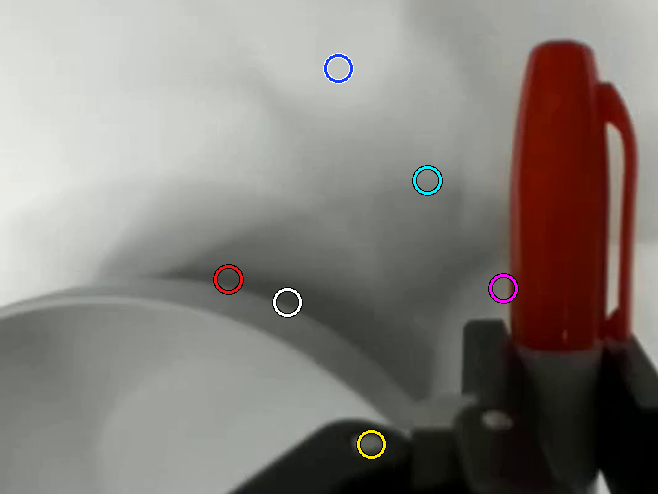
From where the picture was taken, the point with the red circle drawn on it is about 25.5 centimeters away.
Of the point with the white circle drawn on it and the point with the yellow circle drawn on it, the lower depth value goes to the point with the yellow circle drawn on it.
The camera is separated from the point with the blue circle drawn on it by 23.2 centimeters.
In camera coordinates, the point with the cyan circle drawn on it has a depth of 23.5 centimeters.
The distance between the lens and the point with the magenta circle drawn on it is 23.9 centimeters.
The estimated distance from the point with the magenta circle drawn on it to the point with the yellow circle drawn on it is 12.9 centimeters.
